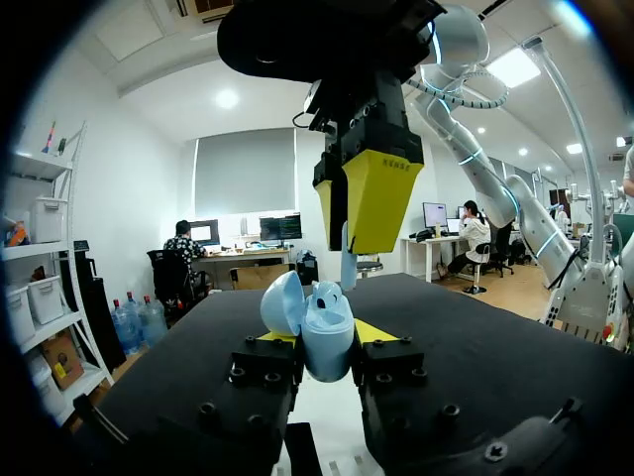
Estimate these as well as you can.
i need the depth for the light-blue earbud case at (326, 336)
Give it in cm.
8.4 centimetres.

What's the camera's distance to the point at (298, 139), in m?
2.807 metres.

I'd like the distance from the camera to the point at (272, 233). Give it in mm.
2644 millimetres.

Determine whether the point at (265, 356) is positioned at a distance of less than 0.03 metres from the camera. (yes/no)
No.

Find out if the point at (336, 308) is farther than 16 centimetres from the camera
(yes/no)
No.

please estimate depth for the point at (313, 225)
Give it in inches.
113.0 inches.

